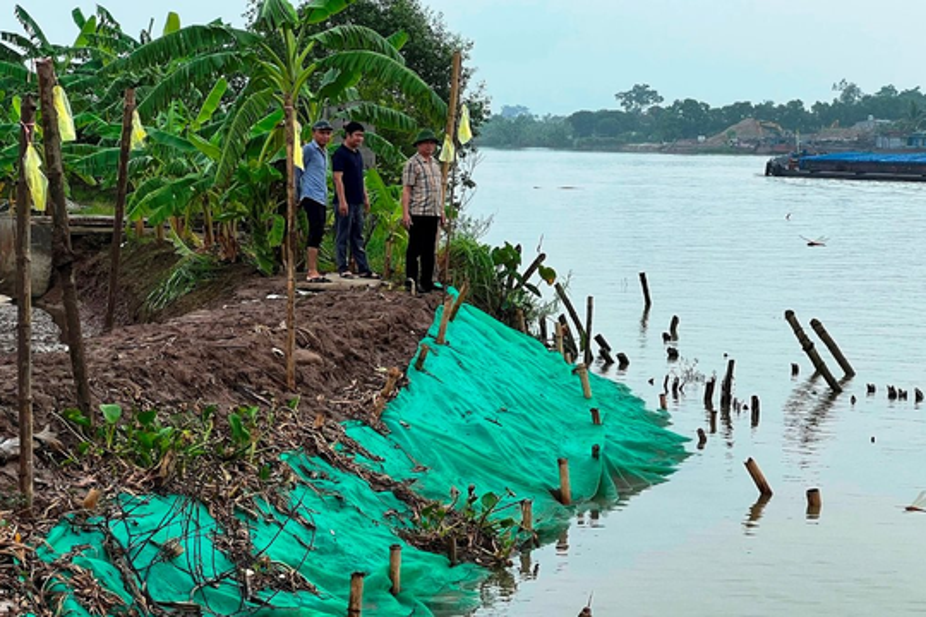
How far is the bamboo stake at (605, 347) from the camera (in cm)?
1954.7
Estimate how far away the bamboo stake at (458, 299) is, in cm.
1344.5
